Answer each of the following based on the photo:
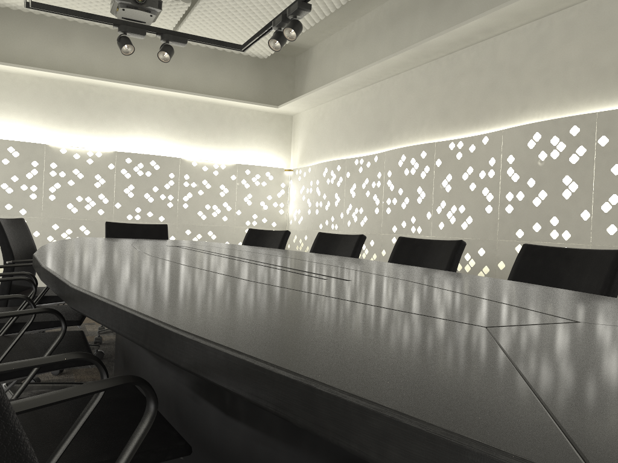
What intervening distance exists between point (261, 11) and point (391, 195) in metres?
1.80

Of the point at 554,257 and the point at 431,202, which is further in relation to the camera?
the point at 431,202

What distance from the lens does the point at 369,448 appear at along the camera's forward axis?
1.18ft

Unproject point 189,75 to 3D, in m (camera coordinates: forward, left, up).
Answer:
(5.42, 1.21, 1.58)

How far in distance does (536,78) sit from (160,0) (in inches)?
103

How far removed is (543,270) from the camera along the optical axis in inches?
67.4

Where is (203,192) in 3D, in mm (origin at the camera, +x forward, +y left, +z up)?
(5379, 1058, 391)

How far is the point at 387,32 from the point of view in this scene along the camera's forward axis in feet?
14.3

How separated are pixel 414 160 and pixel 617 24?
1.63 metres

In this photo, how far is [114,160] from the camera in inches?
196

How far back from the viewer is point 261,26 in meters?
4.60

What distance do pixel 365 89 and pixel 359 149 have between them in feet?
1.71

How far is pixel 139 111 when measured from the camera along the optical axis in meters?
5.22

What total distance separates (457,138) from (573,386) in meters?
3.27

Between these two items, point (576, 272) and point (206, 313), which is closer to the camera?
point (206, 313)

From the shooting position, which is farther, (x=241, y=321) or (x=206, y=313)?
(x=206, y=313)

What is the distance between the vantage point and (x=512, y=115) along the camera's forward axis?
3.18 meters

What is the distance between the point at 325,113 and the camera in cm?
527

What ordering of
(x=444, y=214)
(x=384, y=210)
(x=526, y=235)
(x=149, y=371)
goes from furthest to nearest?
(x=384, y=210) → (x=444, y=214) → (x=526, y=235) → (x=149, y=371)

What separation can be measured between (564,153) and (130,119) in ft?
12.9

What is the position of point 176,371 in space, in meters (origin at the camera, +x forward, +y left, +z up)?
(1.30, 0.32, -0.34)

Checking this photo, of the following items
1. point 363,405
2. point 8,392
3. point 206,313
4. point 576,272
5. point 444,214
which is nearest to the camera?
point 363,405

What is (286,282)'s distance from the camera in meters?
1.12
